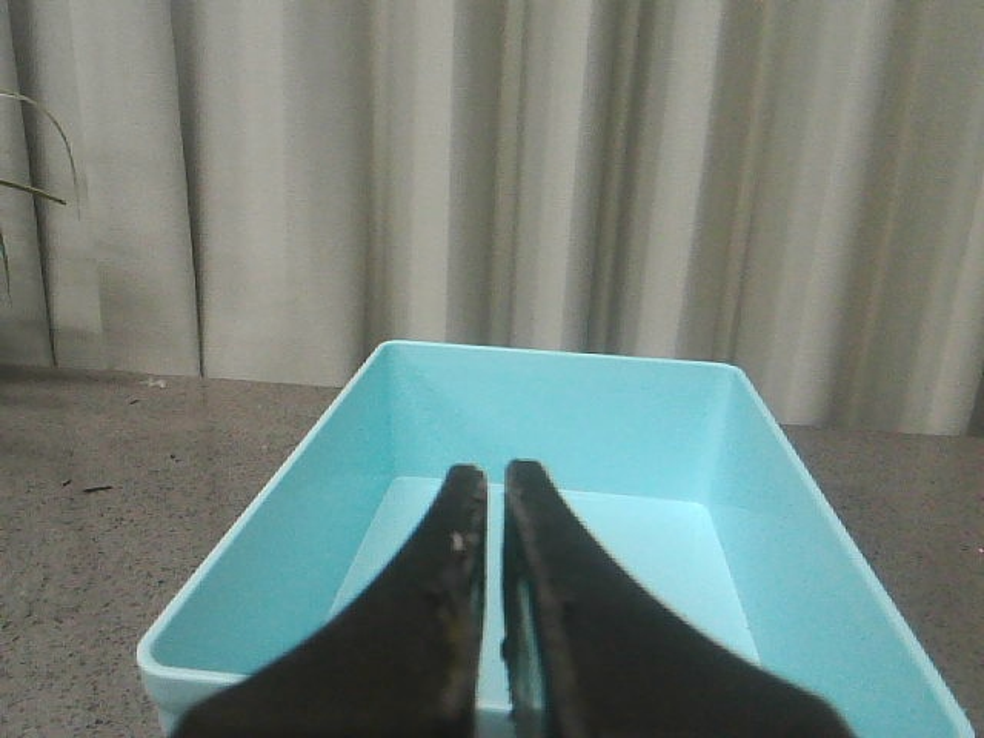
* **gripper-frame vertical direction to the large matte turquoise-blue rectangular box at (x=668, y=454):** Down
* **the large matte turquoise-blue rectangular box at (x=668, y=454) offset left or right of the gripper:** Right 12.5 cm
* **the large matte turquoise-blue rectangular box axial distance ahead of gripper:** 36.0 cm
